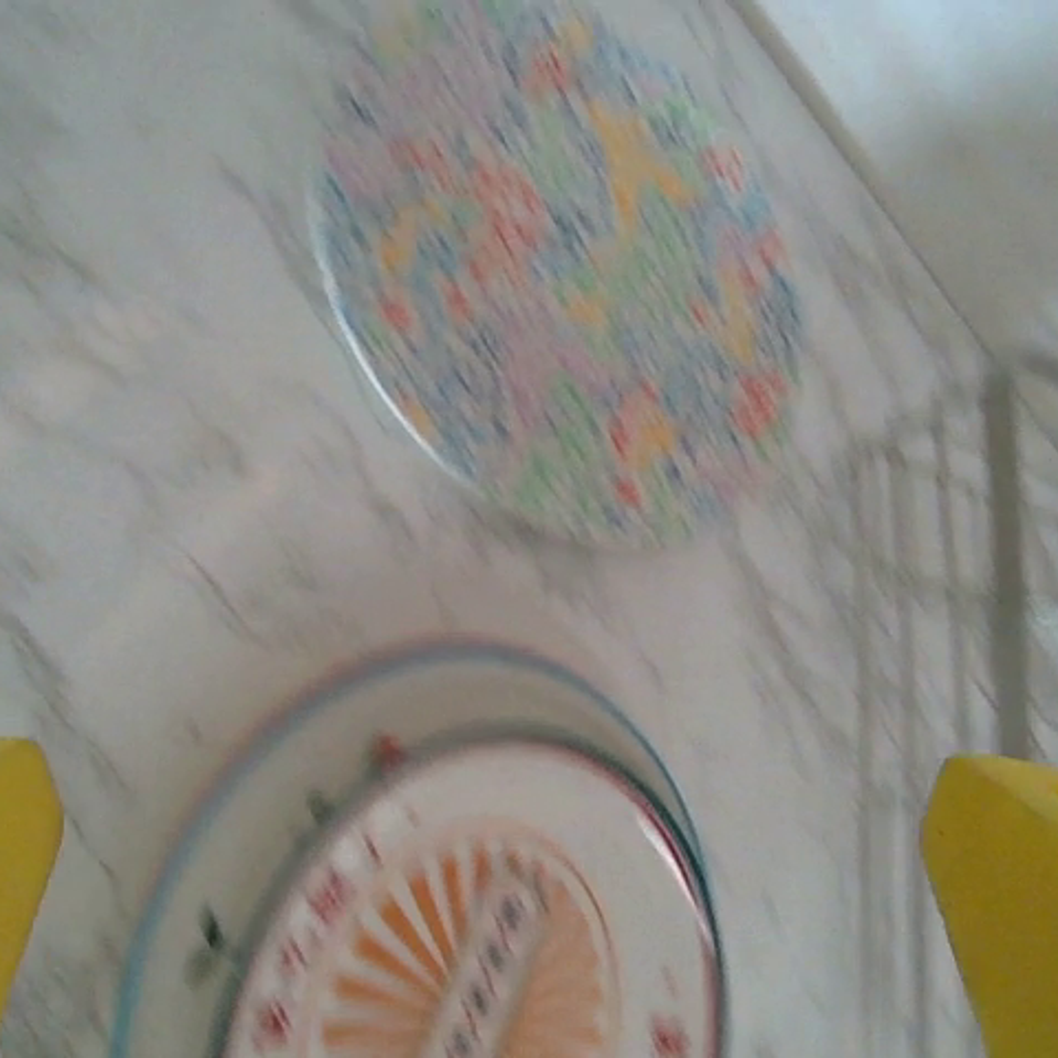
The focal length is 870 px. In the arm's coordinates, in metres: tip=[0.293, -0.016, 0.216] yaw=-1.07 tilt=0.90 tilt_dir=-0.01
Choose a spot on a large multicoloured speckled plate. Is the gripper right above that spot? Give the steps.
Large multicoloured speckled plate: pixel (554, 254)
Where the gripper would land: (152, 751)
Error right in the image ≈ 0.143 m
Error up in the image ≈ 0.210 m
Image right, in the arm's axes = (cos(yaw), sin(yaw)) = (cos(-1.07), sin(-1.07)) = (0.480, -0.877)
Image up, in the arm's axes = (-sin(yaw), cos(yaw)) = (0.877, 0.480)
Move = error right × image right + error up × image up = 0.143 × (0.480, -0.877) + 0.210 × (0.877, 0.480) = (0.253, -0.025) m
Target = tip + move = (0.293, -0.016) + (0.253, -0.025) = (0.546, -0.041) m
Length of the move = √(0.253² + (-0.025)²) = 0.254 m
Lined up (within 0.02 m)? 0.254 ≥ 0.02, so no
